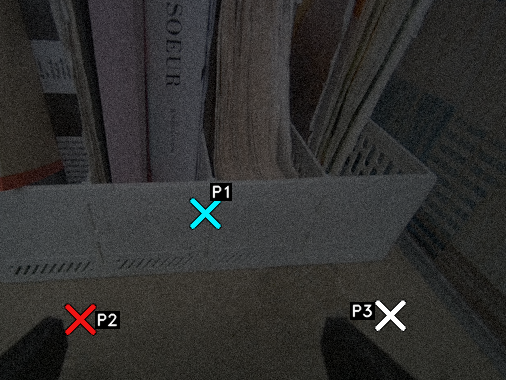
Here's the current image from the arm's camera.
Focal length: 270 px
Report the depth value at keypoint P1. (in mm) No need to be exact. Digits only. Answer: 191
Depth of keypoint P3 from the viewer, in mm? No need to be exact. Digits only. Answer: 243
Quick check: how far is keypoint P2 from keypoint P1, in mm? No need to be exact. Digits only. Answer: 117
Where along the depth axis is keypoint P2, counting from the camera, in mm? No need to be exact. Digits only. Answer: 180
